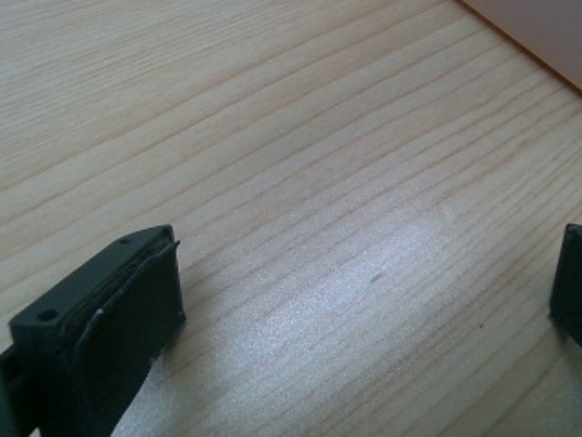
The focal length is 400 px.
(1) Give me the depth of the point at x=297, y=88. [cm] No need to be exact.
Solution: 13cm
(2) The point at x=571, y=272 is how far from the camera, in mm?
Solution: 76mm
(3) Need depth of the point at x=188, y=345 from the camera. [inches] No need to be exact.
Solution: 4in
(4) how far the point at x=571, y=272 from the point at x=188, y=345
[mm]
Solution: 88mm
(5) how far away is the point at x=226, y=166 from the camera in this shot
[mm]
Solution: 120mm
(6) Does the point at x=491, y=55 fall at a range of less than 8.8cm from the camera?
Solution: no
